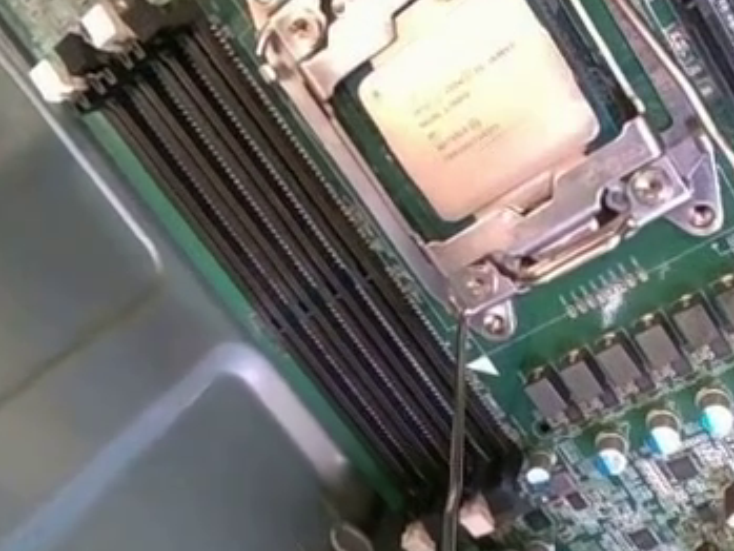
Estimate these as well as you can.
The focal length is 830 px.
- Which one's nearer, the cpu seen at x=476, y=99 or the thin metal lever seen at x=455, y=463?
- the cpu
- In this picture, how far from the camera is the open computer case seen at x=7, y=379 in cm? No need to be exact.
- 17 cm
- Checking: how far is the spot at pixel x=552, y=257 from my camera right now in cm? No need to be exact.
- 19 cm
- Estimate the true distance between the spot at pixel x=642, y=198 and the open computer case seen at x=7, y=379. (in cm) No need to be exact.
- 14 cm
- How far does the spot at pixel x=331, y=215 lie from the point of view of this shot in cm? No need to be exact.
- 21 cm
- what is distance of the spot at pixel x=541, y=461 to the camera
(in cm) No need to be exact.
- 21 cm
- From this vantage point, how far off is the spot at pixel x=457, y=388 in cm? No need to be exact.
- 21 cm
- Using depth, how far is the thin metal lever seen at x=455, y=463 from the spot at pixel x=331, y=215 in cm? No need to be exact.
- 7 cm
